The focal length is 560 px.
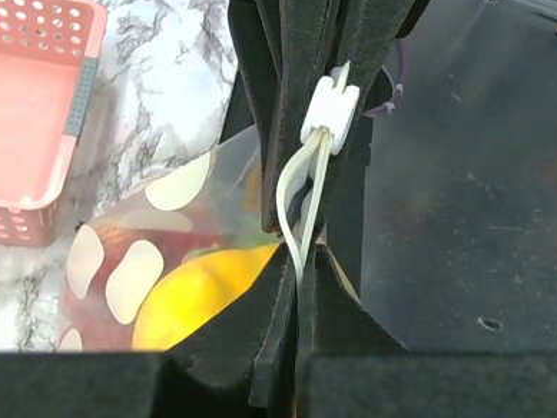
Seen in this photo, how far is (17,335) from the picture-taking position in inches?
17.03

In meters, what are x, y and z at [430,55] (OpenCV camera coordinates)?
(0.195, -0.198, 0.698)

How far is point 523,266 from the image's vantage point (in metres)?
0.574

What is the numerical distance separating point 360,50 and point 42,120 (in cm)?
45.9

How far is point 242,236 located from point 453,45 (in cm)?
63.7

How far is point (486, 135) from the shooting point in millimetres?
653

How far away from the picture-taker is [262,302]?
102mm

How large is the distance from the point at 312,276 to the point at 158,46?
53.3 cm

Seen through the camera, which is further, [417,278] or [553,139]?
[553,139]

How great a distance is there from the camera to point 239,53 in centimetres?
16.8

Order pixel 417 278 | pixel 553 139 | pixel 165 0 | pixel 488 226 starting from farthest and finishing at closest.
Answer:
1. pixel 553 139
2. pixel 165 0
3. pixel 488 226
4. pixel 417 278

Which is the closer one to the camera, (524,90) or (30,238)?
(30,238)

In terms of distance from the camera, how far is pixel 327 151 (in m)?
0.129

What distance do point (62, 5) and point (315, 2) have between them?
1.436ft

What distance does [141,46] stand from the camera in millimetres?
591

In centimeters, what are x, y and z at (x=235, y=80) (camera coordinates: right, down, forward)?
(-4.5, -13.7, 60.0)

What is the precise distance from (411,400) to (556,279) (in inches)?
24.41

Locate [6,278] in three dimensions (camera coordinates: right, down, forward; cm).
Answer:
(-20.7, 5.3, 45.0)

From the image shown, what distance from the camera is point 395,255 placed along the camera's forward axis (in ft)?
1.781

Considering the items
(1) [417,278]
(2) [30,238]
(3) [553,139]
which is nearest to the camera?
(2) [30,238]

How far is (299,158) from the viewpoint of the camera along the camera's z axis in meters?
0.132

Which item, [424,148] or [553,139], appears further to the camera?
[553,139]

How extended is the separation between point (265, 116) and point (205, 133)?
16.02 inches
